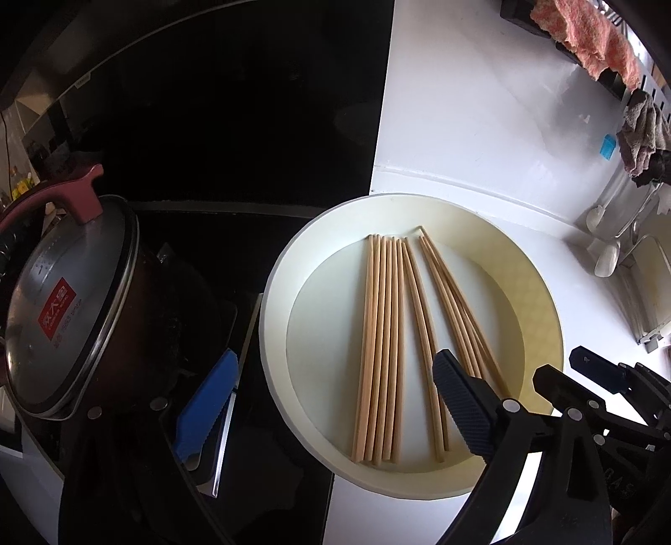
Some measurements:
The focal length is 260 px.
[request] Which is at less depth: the spot at pixel (x=405, y=122) or the spot at pixel (x=497, y=312)?
[reply] spot at pixel (x=497, y=312)
[request] Between the spot at pixel (x=294, y=370) and the spot at pixel (x=404, y=118), what's closest to the camera?
[reply] spot at pixel (x=294, y=370)
[request] Distance from camera: which is greater, the spot at pixel (x=333, y=460) or the spot at pixel (x=420, y=205)?
[reply] spot at pixel (x=420, y=205)
[request] I want to know how far the spot at pixel (x=287, y=153) is from the camera. Use centimetres. Roughly is fine. Number only.
[reply] 28
[request] Find the real distance, not the image one, between the spot at pixel (x=405, y=122) and the spot at pixel (x=420, y=205). Use centimetres. Roughly is fine. Number only.
[reply] 14
[request] Next, the distance between the spot at pixel (x=333, y=460) and the spot at pixel (x=404, y=118). Use centimetres. Roughly is fine. Number only.
[reply] 39
